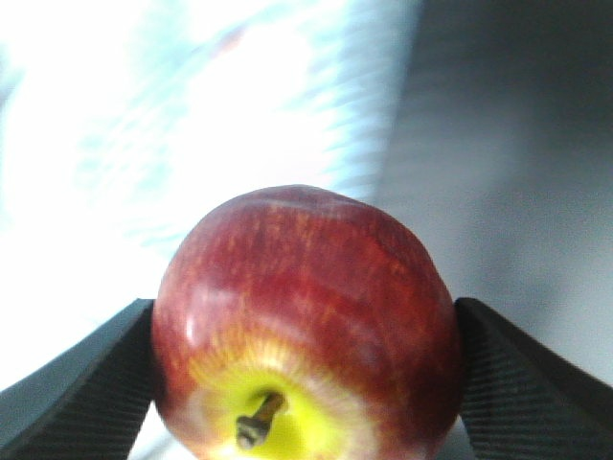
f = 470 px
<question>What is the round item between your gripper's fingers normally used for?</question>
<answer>Eating</answer>
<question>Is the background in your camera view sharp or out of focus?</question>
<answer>The background is heavily out of focus.</answer>
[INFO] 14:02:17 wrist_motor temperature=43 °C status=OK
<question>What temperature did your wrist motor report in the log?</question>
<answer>The wrist motor reported 43 °C.</answer>
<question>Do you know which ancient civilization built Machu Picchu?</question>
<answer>The Inca</answer>
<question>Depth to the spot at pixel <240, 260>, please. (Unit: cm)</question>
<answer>10.3 centimeters</answer>
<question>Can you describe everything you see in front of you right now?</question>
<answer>A shiny dark red apple with a yellow-green patch around its stem fills the lower middle of my view, close to the camera. Dark gripper parts show on both sides of it. Behind it, the background is a blur, bright white and pale blue on the left and dark grey on the right.</answer>
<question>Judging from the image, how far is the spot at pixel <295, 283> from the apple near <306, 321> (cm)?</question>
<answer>1.6 centimeters</answer>
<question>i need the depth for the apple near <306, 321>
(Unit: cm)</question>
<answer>8.1 centimeters</answer>
